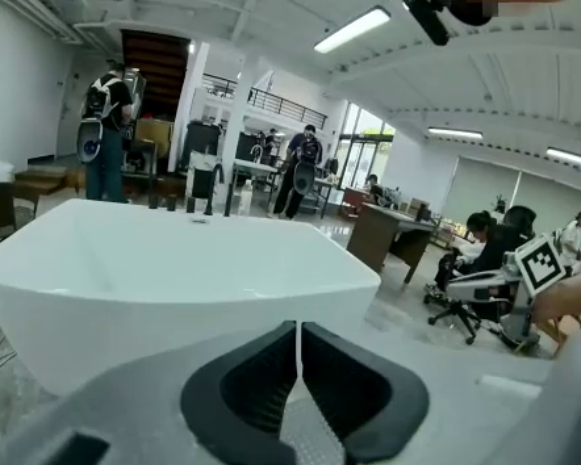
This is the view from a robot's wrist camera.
Is the point at <249, 137> further away from the camera than the point at <271, 305>?
(A) No
(B) Yes
B
Determine whether the point at <481, 208> or the tub at pixel <180, 275> is closer to the camera.
(A) the tub at pixel <180, 275>
(B) the point at <481, 208>
A
What distance separates the point at <476, 254> from the tub at pixel <180, 275>?
(A) 0.19 metres
(B) 2.02 metres
(C) 0.42 metres
(D) 0.92 metres
B
Checking: how far is the point at <481, 208> from the point at <271, 305>?
(A) 13.03 metres
(B) 28.54 metres
(C) 5.95 metres
C
If I drew a straight line from the point at <375, 226> to the point at <401, 325>, how long would it be?
(A) 1.83 metres
(B) 0.88 metres
B
What distance is the point at <476, 254> from the camera at?
(A) 2.70 metres
(B) 0.61 metres
(C) 1.28 metres
C
